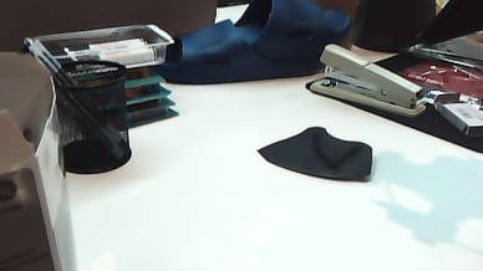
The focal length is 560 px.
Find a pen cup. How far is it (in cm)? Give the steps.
Pixel: (90, 101)
Opposite edges: (89, 61), (97, 172)
Span in pixels = √((97 − 89)² + (172 − 61)²) = 111 px
Actual span ≈ 12.5 cm
Depth = focal length × actual span / span in pixels = 560 × 12.5 / 111 = 63.1 cm
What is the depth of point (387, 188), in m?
0.580
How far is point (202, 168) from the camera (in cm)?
61.0
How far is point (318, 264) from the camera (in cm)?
46.7
